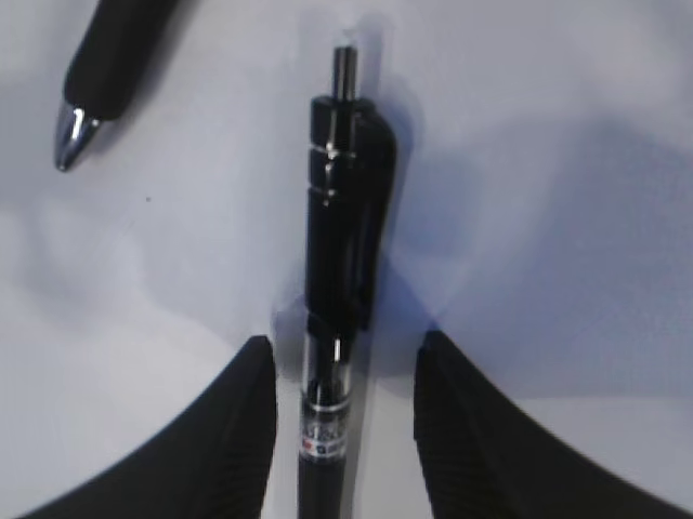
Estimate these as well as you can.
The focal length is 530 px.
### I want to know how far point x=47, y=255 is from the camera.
12.7 centimeters

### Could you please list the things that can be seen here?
In view are two dark pen-like objects, a pale surface and the two black fingers of a gripper.

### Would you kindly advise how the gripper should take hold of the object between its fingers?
Please close the fingers gently on either side of its slim barrel, then lift it slowly.

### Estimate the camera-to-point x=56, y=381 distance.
14.5 centimeters

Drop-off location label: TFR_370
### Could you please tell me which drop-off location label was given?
The drop-off location label given is TFR_370.

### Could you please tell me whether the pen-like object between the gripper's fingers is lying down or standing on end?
It is lying down on the pale surface.

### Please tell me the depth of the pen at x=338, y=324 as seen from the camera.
10.8 centimeters

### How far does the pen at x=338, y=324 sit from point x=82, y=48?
6.8 centimeters

